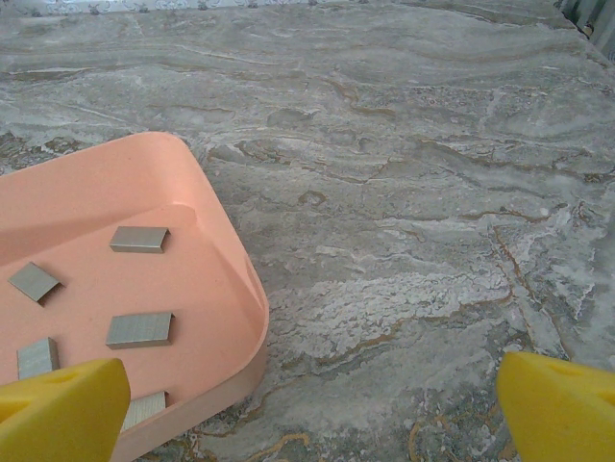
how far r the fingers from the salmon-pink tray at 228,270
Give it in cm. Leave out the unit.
9.5
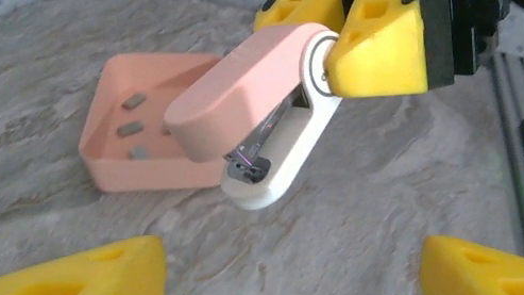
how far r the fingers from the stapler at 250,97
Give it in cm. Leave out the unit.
4.9
